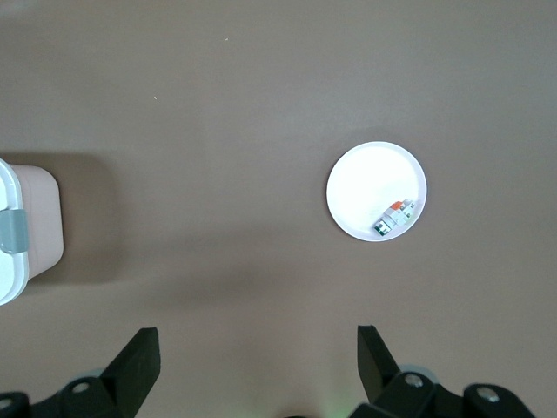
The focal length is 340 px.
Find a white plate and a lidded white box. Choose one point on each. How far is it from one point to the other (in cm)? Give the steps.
White plate: pixel (365, 178), depth: about 62.7 cm
Lidded white box: pixel (22, 230), depth: about 50.0 cm
Offset in the image plane: about 55.3 cm
Depth offset = 62.7 - 50.0 = 12.7 cm
Total distance = sqrt(offset in the image plane^2 + depth offset^2) = sqrt(55.3^2 + 12.7^2) = 56.7 cm
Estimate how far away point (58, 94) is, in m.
0.618
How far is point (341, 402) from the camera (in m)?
0.691
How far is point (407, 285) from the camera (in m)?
0.657
